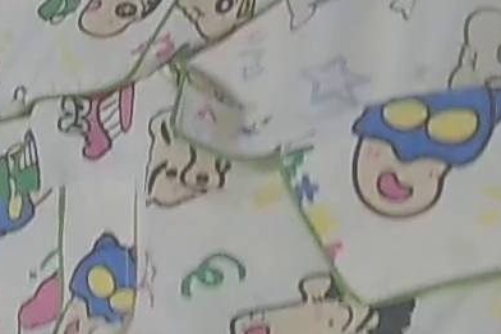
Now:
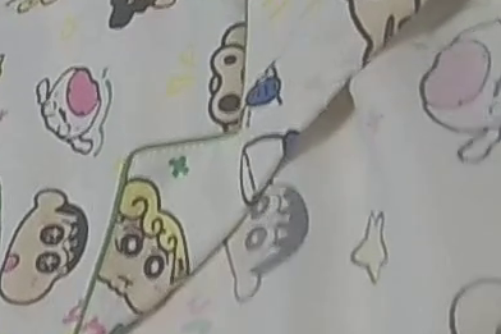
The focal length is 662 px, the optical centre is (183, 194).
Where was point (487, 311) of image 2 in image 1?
[493, 32]
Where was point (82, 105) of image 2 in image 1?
out of view
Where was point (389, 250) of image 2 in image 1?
out of view
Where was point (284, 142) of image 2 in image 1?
out of view
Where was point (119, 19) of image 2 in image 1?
out of view
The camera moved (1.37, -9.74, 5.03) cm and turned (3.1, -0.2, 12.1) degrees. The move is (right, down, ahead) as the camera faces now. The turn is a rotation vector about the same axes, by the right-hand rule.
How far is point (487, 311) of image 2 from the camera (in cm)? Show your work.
Same point in image 1: (493, 32)
Lens distortion: too large to triangulate
Depth by eye ≈ 16.7 cm
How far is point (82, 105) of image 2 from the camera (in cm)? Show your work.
Same point in image 1: out of view, so can't triangulate
Depth by eye ≈ 31.3 cm
